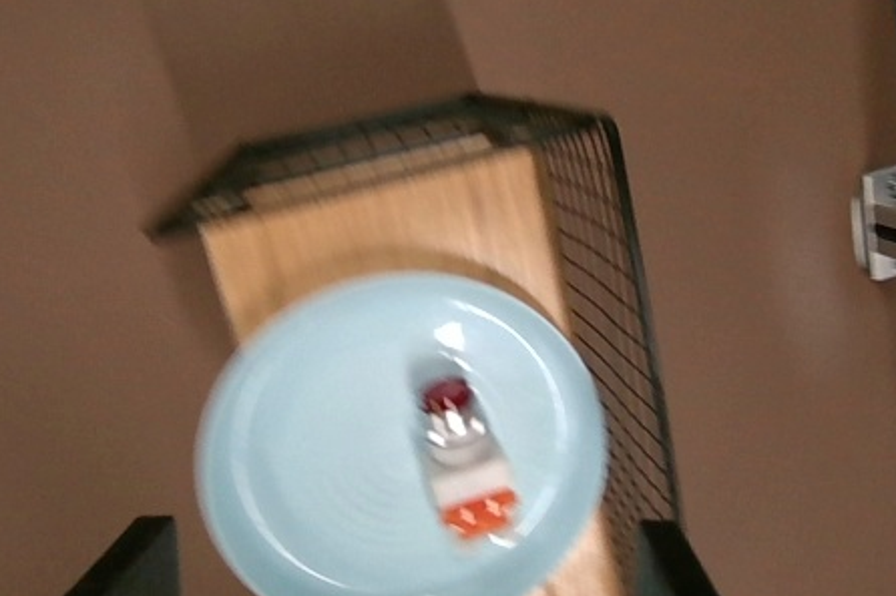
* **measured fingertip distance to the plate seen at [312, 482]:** 215 millimeters.
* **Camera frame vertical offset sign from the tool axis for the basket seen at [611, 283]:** Up.
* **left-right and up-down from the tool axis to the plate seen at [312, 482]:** 58 millimeters to the left, 56 millimeters down.
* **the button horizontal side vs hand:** Right.
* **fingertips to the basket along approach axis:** 148 millimeters.
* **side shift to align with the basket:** 71 millimeters to the right.
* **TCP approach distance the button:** 200 millimeters.
